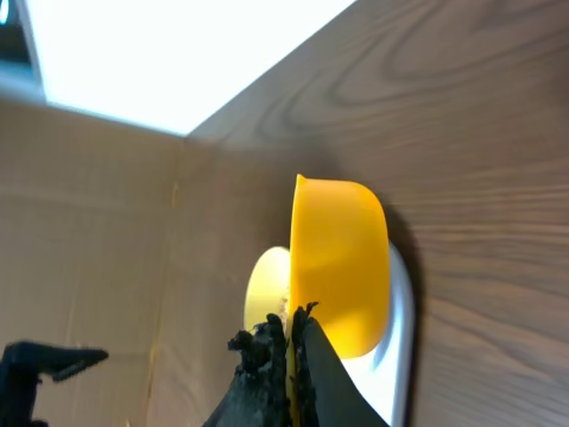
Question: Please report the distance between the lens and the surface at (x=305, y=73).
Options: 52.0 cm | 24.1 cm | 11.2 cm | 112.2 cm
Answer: 52.0 cm

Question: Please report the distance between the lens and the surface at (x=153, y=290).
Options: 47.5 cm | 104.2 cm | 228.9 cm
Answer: 104.2 cm

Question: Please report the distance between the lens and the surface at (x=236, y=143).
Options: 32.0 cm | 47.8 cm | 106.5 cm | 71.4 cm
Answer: 71.4 cm

